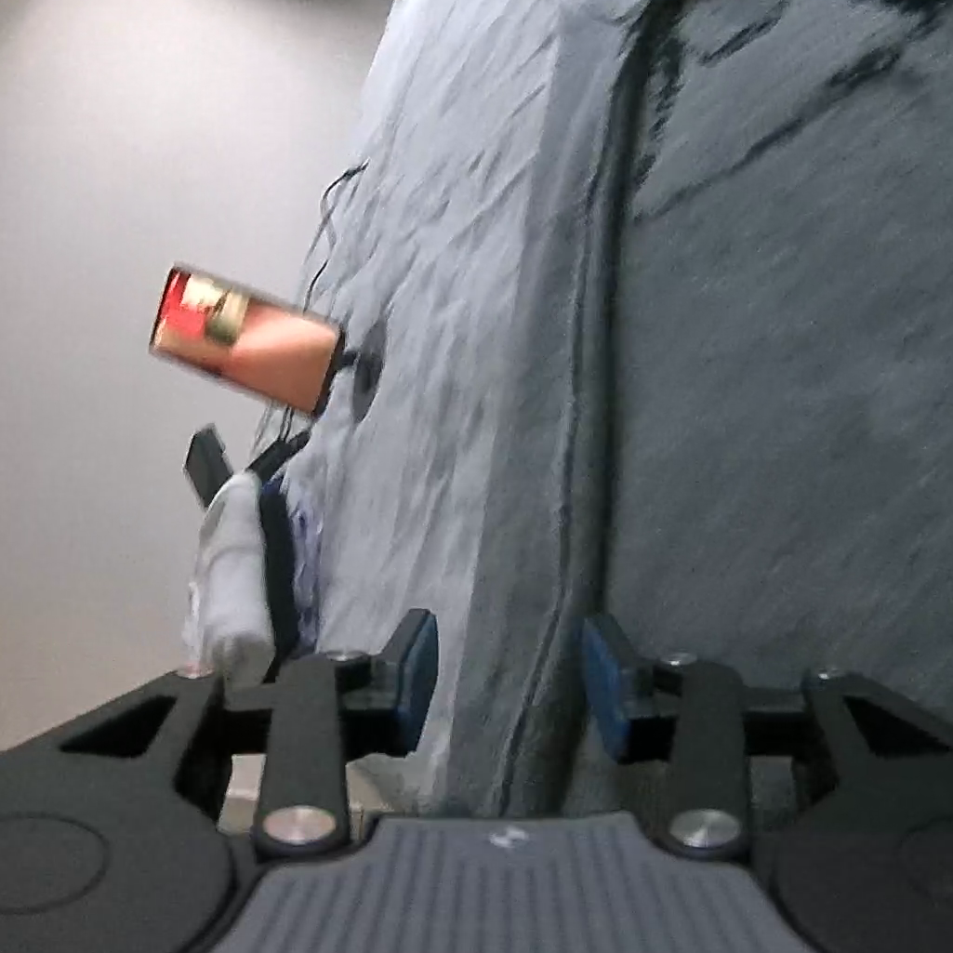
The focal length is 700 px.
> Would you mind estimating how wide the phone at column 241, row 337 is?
Around 67 millimeters.
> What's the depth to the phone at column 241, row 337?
Around 465 millimeters.
